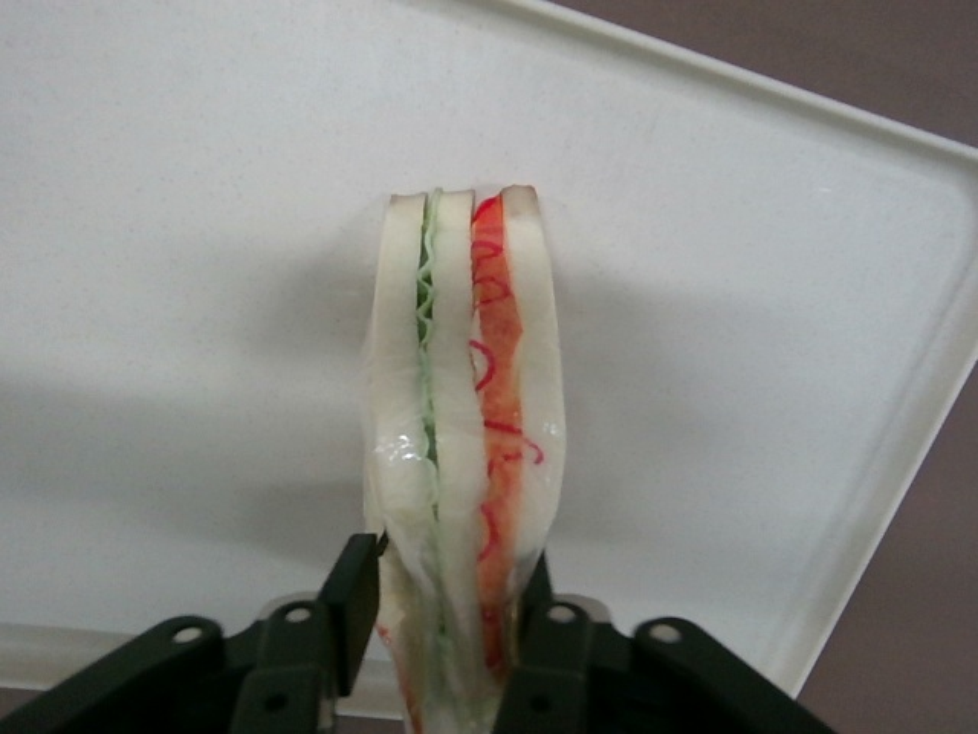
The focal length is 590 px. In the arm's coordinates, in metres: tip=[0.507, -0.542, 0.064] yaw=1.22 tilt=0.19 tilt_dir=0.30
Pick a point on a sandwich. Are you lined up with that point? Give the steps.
Sandwich: pixel (459, 442)
Going straight down, the gripper lands at: (449, 564)
Offset right in the image ≈ 0.004 m
Offset up in the image ≈ 0.043 m
Image right, in the arm's axes = (cos(yaw), sin(yaw)) = (cos(1.22), sin(1.22)) = (0.344, 0.939)
Image up, in the arm's axes = (-sin(yaw), cos(yaw)) = (-0.939, 0.344)
Move = offset right × image right + offset up × image up = 0.004 × (0.344, 0.939) + 0.043 × (-0.939, 0.344) = (-0.039, 0.019) m
Target = tip + move = (0.507, -0.542) + (-0.039, 0.019) = (0.468, -0.523) m
Distance to move = √((-0.039)² + 0.019²) = 0.043 m
Lined up (within 0.02 m)? 0.043 ≥ 0.02, so no
